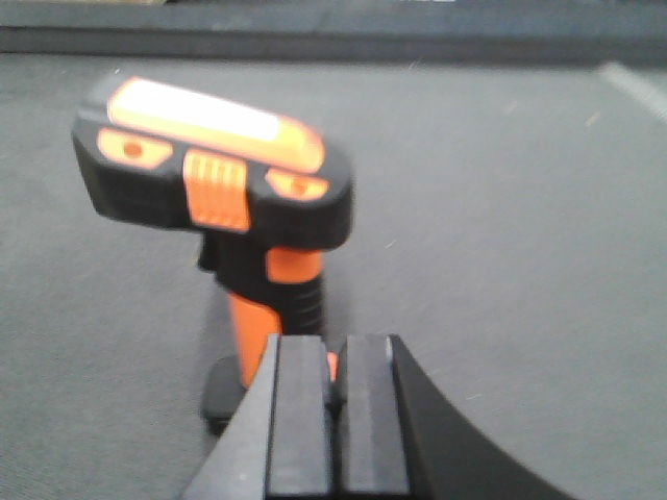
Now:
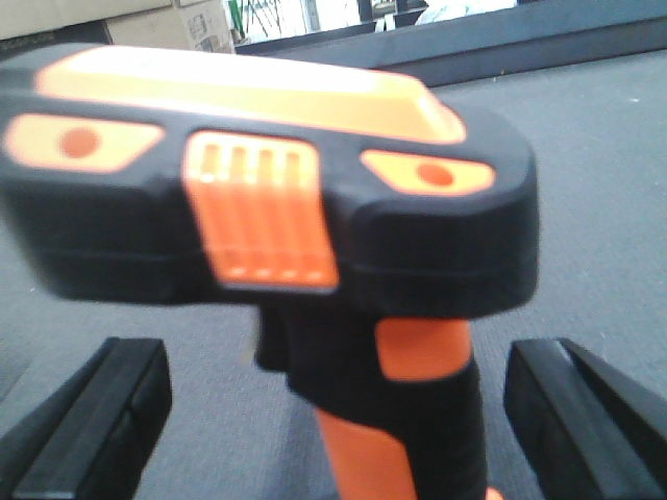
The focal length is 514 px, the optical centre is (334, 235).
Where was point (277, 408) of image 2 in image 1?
[199, 312]
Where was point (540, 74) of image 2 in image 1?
[450, 69]
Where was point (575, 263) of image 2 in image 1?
[425, 233]
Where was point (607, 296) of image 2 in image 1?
[437, 258]
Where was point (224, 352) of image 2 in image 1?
[160, 270]
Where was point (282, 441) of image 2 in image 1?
[201, 332]
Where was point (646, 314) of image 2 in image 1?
[457, 272]
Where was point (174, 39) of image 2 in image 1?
out of view
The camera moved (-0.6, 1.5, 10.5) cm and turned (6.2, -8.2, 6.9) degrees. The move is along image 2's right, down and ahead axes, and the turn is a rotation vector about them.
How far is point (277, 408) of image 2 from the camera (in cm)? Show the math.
In image 1: (199, 312)
Lens distortion: small
Without the rotation = (199, 312) rotated by (-6.2, 8.2, -6.9) degrees = (286, 379)
Disparity in y = 379 - 408 = -29 px
Pixels from centre = 379 - 235 = 144 px
Depth = (focal length · move down - pixels from centre · move ahead) / disparity = (514 · 1.5 - 144 · 10.5) / (-29) = (771 - 1512) / (-29) = -741 / (-29) = 25.6 cm
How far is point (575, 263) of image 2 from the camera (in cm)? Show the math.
In image 1: (425, 233)
Lens distortion: small
Without the rotation = (425, 233) rotated by (-6.2, 8.2, -6.9) degrees = (506, 274)
Disparity in x = 506 - 575 = -69 px
Pixels from centre = 506 - 334 = 172 px
Depth = (focal length · move right - pixels from centre · move ahead) / disparity = (514 · (-0.6) - 172 · 10.5) / (-69) = (-308.4 - 1806) / (-69) = -2114.4 / (-69) = 30.6 cm
